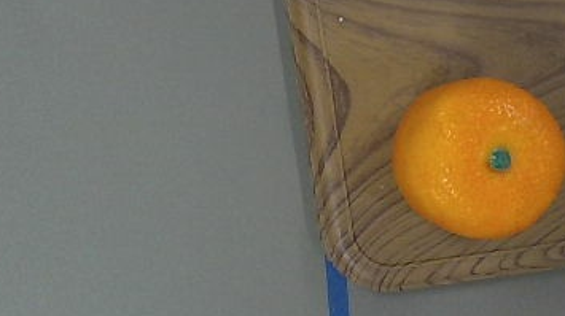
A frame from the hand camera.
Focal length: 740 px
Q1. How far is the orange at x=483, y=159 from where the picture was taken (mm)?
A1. 308 mm

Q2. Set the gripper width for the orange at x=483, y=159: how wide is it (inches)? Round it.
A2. 3 in

